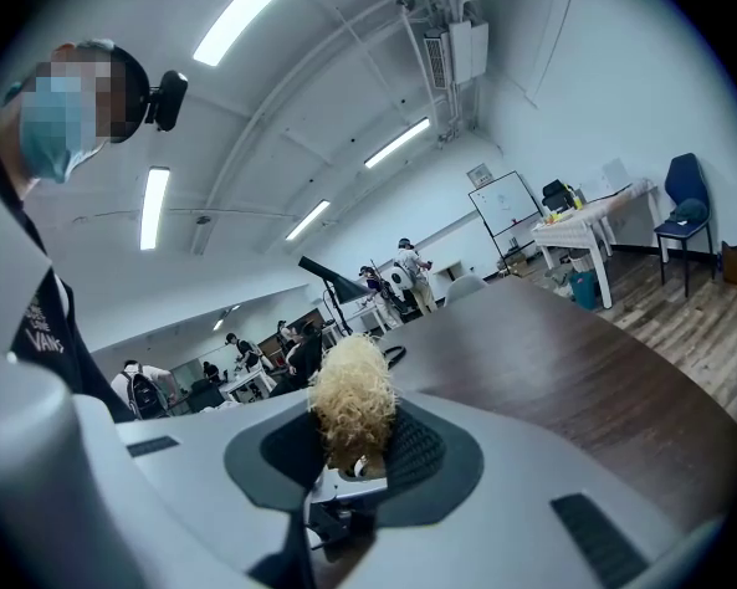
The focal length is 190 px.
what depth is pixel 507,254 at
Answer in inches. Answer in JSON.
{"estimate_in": 123.9}
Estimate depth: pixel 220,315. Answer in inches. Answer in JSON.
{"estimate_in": 190.9}
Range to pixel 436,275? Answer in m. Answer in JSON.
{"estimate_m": 3.945}
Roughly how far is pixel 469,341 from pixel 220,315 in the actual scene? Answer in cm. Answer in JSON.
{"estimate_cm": 653.2}
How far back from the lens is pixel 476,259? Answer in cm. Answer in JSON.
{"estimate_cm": 361.9}
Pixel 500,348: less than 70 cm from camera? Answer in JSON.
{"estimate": true}
